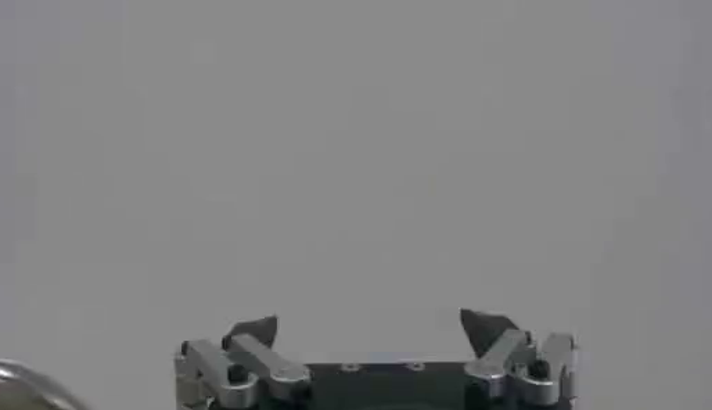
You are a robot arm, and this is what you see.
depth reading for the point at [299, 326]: 41.2 centimeters.
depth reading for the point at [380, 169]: 40.9 centimeters.
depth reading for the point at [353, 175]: 40.5 centimeters.
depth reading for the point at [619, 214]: 45.5 centimeters.
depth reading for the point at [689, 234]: 46.7 centimeters.
